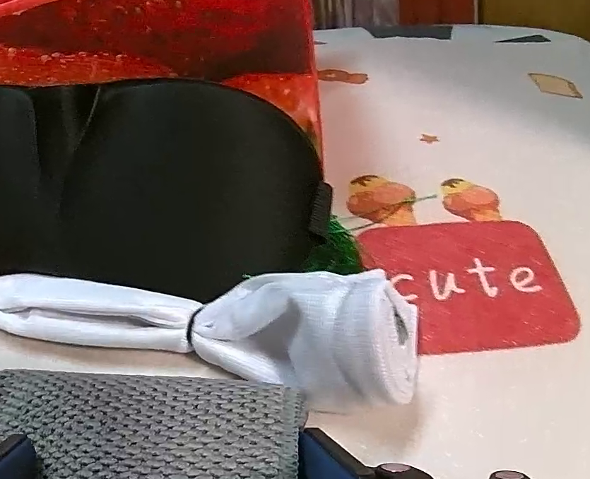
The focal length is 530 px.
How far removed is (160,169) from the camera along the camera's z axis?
210mm

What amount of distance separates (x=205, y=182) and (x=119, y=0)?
93 millimetres

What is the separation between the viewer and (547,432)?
0.17 metres

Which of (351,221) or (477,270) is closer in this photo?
(477,270)

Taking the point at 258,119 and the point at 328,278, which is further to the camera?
the point at 258,119

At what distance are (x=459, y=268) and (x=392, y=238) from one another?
3.7cm

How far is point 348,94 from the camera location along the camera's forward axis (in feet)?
1.27

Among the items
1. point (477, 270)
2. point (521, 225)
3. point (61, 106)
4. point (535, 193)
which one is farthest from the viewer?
point (535, 193)

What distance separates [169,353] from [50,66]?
5.90 inches

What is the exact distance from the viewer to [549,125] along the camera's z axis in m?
0.34

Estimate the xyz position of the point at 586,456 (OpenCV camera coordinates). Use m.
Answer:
(0.107, 0.068, 0.156)

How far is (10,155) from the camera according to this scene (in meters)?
0.22

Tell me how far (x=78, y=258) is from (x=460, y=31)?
490mm

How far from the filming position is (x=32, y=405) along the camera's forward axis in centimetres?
13.1

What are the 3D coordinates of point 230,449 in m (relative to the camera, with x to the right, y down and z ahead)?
(-0.015, 0.052, 0.125)

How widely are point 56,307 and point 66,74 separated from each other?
11.4 cm

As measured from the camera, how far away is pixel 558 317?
8.13 inches

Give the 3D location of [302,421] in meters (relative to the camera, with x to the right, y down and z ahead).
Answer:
(0.003, 0.049, 0.138)

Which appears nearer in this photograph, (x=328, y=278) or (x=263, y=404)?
(x=263, y=404)

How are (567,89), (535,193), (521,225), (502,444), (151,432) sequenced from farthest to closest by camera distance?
(567,89) → (535,193) → (521,225) → (502,444) → (151,432)

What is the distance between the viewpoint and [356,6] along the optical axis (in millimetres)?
652

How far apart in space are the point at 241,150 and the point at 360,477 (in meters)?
0.15

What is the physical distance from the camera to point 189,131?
0.21 m
